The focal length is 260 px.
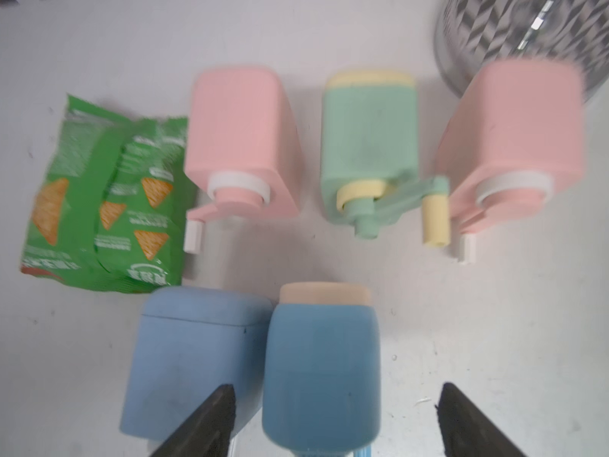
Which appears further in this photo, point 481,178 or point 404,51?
point 404,51

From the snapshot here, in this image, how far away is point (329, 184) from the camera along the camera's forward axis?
0.448 ft

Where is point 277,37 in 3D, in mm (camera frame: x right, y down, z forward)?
(-26, -182, 270)

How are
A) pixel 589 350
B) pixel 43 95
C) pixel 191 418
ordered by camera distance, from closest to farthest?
pixel 191 418 → pixel 589 350 → pixel 43 95

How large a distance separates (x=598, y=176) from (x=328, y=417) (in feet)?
0.880

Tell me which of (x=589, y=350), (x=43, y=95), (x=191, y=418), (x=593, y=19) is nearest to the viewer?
(x=191, y=418)

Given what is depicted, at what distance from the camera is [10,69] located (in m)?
0.303

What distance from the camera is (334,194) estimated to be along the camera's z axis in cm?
14.4

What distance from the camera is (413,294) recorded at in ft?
0.619

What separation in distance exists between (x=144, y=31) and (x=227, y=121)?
0.793ft

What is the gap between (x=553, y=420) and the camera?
0.520 ft

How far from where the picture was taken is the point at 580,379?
16.2cm

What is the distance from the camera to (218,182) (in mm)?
144

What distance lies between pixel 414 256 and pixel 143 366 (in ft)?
0.596

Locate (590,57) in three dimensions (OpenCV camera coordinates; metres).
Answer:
(0.226, -0.127, 0.196)

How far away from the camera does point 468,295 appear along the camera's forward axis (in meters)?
0.184

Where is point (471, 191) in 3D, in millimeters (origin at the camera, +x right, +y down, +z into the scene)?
(99, -20, 147)

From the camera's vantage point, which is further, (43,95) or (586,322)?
(43,95)

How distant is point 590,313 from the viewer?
171 mm

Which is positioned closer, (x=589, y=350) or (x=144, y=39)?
(x=589, y=350)

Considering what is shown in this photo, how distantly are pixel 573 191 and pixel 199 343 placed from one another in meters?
0.283

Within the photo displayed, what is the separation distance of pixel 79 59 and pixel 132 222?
0.232m

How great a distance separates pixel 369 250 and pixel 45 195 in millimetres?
241
